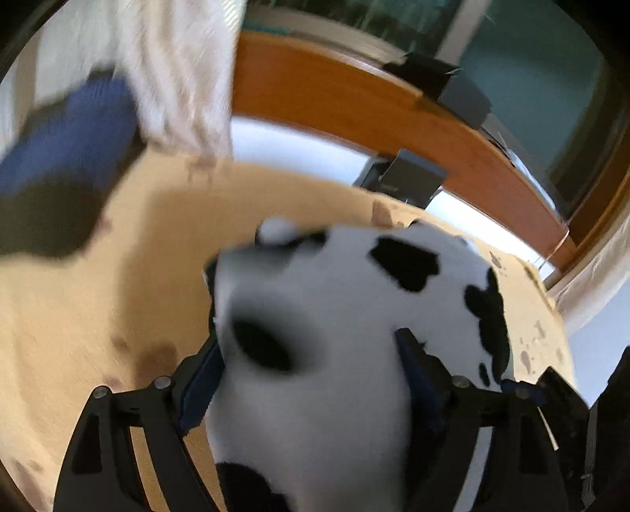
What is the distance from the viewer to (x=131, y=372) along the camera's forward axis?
10.9 centimetres

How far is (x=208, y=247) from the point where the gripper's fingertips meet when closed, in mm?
115

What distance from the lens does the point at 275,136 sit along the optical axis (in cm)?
26.8

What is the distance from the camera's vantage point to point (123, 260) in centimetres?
15.2

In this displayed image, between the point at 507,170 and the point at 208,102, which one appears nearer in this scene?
the point at 208,102

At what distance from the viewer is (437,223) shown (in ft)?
1.159

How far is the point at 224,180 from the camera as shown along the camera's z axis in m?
0.251

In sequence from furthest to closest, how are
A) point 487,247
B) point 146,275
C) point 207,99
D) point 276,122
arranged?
1. point 487,247
2. point 276,122
3. point 207,99
4. point 146,275

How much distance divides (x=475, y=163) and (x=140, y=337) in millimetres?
437

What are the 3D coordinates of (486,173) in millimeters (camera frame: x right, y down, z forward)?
(277, -146, 286)

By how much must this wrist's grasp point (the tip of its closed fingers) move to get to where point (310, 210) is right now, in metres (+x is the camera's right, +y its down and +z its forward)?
(0.000, -0.096, 0.133)

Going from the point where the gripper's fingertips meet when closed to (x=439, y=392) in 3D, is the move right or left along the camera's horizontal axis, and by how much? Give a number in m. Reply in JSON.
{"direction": "right", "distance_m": 0.043}

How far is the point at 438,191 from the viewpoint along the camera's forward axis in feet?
1.059

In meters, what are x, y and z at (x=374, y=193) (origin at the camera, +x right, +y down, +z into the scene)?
(0.088, -0.099, 0.315)

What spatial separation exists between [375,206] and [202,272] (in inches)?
9.16

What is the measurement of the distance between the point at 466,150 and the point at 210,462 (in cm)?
42.5

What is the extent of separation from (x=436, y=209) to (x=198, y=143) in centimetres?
36.5

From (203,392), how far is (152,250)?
143 millimetres

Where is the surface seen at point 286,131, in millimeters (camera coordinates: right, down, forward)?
(-30, -164, 263)

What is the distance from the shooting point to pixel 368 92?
21.9 cm

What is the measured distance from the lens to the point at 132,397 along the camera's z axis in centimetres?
5.8

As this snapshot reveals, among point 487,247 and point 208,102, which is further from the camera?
point 487,247

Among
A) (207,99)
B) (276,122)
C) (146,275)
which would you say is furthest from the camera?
(276,122)

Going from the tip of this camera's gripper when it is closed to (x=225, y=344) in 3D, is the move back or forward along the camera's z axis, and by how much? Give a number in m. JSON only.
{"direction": "back", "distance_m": 0.033}

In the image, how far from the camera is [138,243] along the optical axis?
16.6 centimetres

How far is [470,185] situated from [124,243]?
45.3 centimetres
